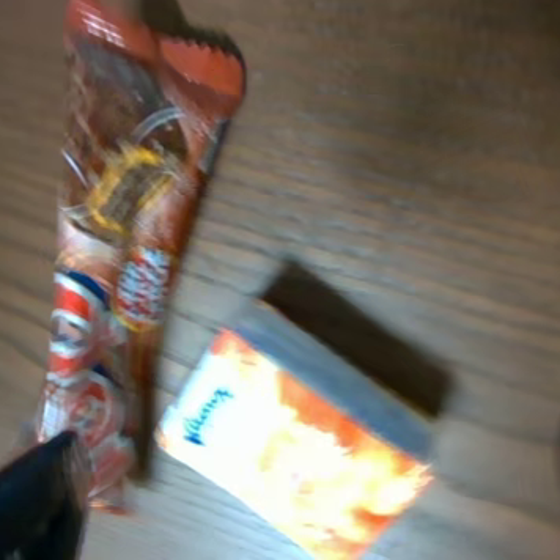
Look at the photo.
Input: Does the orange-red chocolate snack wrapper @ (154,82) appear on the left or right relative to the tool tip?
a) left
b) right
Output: a) left
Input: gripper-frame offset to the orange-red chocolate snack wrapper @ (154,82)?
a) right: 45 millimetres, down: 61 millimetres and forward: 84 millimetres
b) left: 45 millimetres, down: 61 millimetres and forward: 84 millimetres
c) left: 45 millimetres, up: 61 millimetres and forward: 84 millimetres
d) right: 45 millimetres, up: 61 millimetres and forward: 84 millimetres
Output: c) left: 45 millimetres, up: 61 millimetres and forward: 84 millimetres
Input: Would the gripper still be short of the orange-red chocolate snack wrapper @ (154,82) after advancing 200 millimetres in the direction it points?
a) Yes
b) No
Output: b) No
